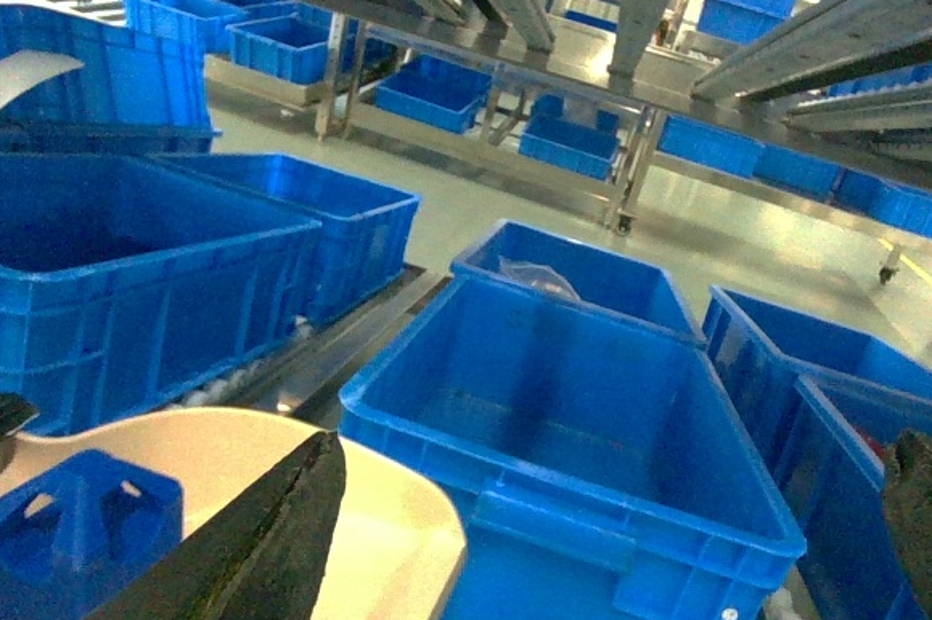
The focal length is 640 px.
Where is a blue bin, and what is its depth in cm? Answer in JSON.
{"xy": [630, 289], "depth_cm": 120.3}
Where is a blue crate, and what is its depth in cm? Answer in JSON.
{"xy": [580, 434], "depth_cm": 82.7}
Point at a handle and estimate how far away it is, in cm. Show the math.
Position in the image: (508, 511)
Opposite edges: (478, 501), (633, 553)
Apparent size = √((633 - 478)² + (553 - 501)²) = 163 px
Real size ≈ 10.1 cm
Distance = focal length · real size / apparent size = 640 · 10.1 / 163 = 39.7 cm
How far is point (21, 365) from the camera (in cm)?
46.1
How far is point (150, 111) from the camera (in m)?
1.096
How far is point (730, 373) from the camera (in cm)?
102.0
